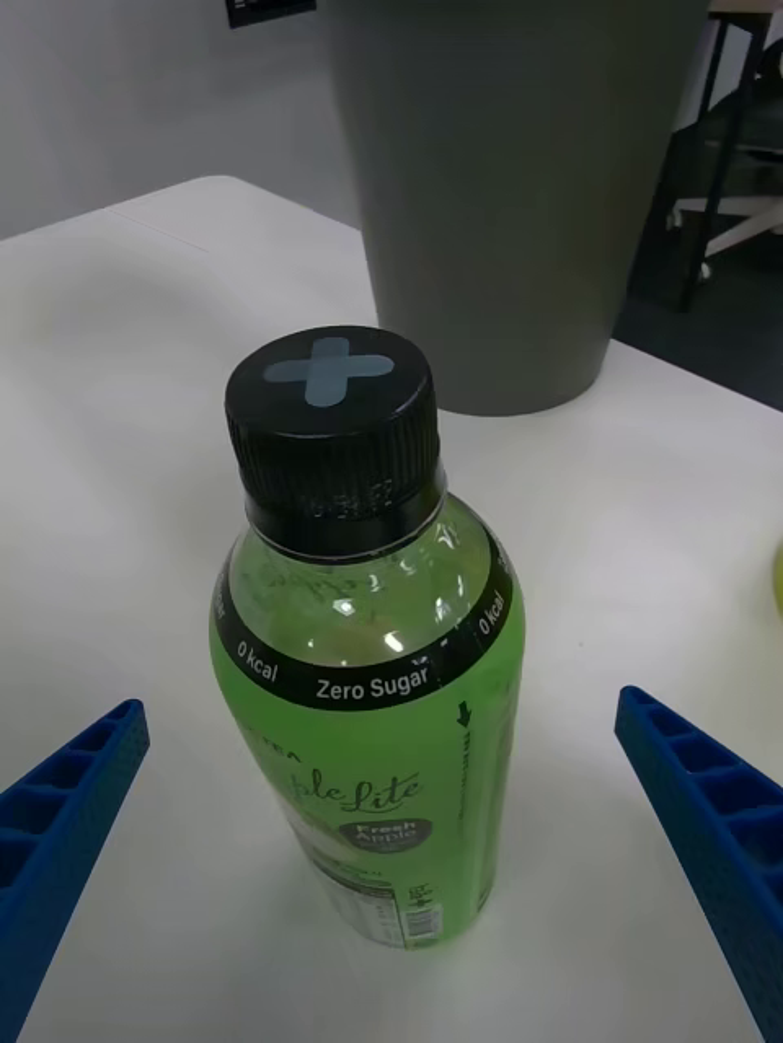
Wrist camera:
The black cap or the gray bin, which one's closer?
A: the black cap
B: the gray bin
A: the black cap
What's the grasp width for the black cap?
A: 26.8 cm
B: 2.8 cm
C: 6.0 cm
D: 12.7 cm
B: 2.8 cm
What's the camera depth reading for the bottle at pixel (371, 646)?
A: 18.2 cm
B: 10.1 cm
B: 10.1 cm
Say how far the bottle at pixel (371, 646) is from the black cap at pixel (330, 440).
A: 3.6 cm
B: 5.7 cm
A: 3.6 cm
